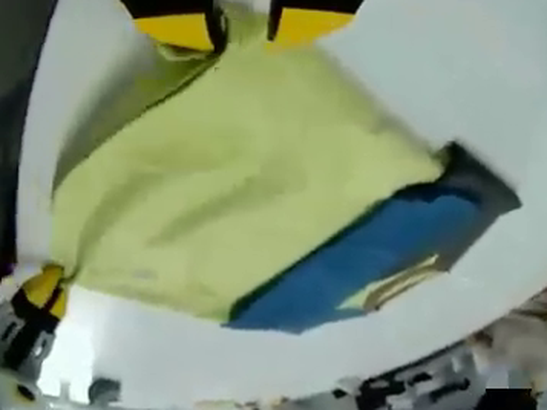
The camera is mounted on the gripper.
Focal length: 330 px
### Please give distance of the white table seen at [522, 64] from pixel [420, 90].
3.6 in

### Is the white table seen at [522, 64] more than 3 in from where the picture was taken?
yes

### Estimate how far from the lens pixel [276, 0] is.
3.1 in

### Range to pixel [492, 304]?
26.0 in

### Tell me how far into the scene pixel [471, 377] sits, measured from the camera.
81.4 in

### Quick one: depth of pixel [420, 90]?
7.0 in

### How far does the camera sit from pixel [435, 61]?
6.4 in

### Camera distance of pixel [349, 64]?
6.3 in

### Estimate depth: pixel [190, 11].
3.0 in

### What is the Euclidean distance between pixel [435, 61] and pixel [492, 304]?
29.8 in

